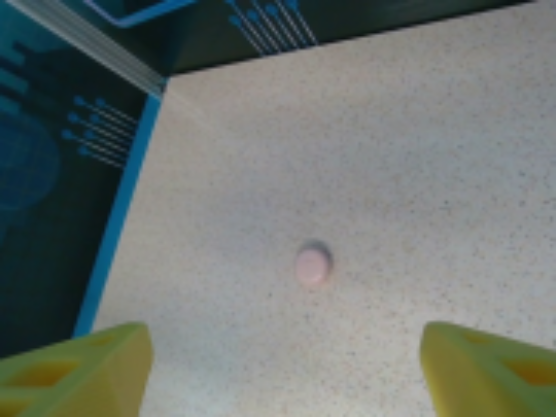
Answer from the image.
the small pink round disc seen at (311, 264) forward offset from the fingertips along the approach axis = 29.3cm
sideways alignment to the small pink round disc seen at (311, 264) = right: 3.8cm
